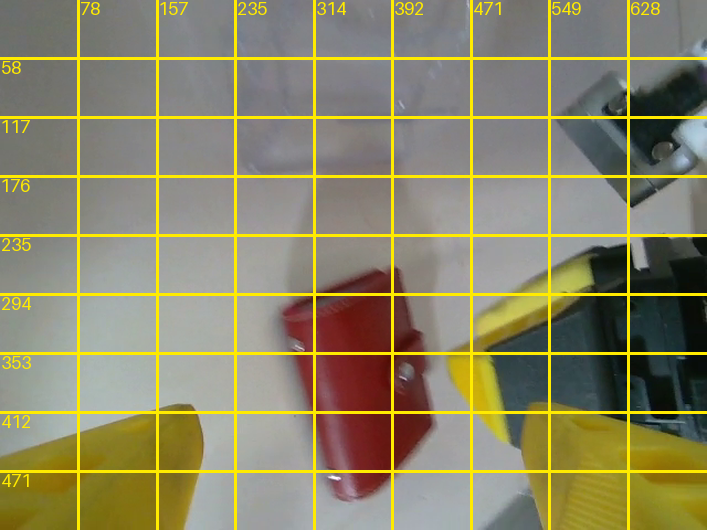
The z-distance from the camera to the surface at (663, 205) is 499 mm.
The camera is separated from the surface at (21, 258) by 156 mm.
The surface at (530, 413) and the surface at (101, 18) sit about 204 mm from each other.
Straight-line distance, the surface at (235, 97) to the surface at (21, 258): 111 mm.
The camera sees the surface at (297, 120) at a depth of 222 mm.
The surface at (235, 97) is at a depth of 202 mm.
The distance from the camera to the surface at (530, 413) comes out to 90 mm.
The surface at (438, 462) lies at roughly 286 mm from the camera.
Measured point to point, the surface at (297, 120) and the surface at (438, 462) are 230 mm apart.
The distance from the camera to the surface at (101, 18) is 170 mm.
